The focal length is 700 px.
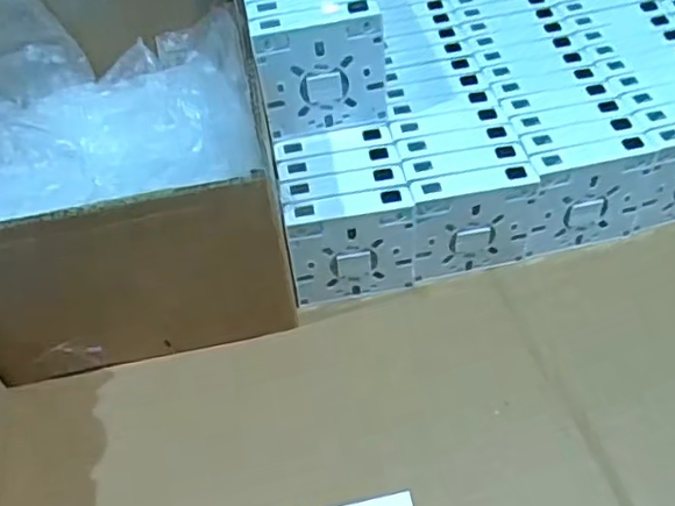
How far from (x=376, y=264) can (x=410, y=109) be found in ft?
0.396

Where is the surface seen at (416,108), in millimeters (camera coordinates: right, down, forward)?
(59, -108, 519)

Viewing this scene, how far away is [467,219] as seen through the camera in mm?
479

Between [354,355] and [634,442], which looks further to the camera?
[354,355]

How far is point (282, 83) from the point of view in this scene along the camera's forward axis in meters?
0.471

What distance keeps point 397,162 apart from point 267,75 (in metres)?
0.107

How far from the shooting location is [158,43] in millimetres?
644

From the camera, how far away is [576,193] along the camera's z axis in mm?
488

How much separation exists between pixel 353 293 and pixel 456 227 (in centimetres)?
9.0

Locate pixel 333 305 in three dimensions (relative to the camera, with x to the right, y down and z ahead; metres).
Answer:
(-0.003, 0.038, 0.512)

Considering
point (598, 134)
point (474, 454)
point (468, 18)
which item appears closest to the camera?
point (474, 454)

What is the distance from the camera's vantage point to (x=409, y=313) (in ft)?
1.635

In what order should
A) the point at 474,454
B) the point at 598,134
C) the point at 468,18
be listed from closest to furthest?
the point at 474,454
the point at 598,134
the point at 468,18

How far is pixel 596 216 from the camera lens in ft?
1.680

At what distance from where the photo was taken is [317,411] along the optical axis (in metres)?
0.476

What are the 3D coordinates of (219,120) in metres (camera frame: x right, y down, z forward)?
(-0.096, -0.108, 0.564)

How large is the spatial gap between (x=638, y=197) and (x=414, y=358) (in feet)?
0.660

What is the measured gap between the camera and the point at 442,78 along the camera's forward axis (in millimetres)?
541

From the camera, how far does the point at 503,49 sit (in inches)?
22.11

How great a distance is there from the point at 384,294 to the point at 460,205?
0.294 feet

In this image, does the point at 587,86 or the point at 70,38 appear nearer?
the point at 587,86

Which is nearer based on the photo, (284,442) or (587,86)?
(284,442)
